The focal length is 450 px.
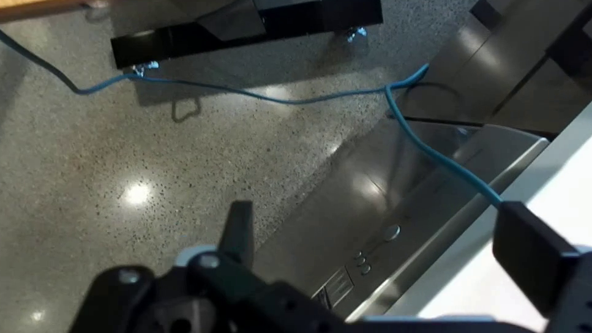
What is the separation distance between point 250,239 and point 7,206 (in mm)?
1335

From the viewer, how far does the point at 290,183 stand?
1.203 metres

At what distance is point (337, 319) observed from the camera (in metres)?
0.088

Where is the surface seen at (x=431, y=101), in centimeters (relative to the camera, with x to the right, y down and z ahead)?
(23.9, -11.5, 80.1)

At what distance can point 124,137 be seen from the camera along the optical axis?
1192 mm

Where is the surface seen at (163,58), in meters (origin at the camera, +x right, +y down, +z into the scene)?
(-0.334, -0.272, 1.128)

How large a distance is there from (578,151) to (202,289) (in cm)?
31.9

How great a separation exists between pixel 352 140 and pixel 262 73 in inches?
11.47

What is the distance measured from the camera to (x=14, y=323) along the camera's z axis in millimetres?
1266

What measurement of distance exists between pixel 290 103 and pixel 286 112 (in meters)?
0.026

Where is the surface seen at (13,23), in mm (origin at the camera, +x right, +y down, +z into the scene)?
(-725, -367, 1146)

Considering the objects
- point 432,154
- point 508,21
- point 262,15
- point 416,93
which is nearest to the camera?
point 432,154

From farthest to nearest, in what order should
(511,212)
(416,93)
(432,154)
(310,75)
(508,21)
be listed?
(310,75)
(416,93)
(508,21)
(432,154)
(511,212)

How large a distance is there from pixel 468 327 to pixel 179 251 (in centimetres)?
121.3

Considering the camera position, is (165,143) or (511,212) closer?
(511,212)

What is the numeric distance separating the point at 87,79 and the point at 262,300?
122.4cm

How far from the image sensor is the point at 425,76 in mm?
1003

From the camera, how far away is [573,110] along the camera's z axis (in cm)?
38.0

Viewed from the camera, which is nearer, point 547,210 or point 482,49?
point 547,210

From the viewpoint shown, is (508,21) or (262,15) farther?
(262,15)

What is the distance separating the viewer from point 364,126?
118.0cm

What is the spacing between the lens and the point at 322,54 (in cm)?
115.6

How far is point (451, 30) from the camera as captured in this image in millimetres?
1153
